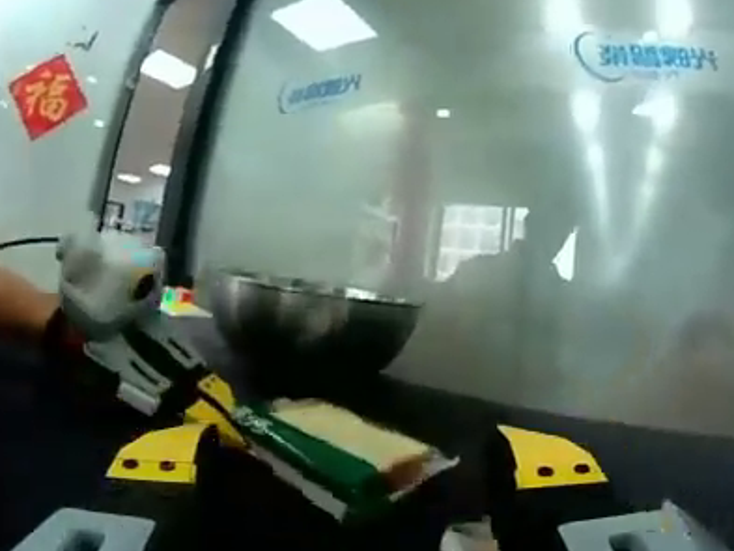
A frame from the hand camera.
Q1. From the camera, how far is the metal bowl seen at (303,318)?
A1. 383 mm.

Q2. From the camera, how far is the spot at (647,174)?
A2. 428 mm.

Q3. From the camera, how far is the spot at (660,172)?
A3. 417 mm.

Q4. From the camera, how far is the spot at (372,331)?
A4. 407 mm.

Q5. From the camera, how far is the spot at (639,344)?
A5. 425 mm.

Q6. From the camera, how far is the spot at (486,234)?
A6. 559 mm.

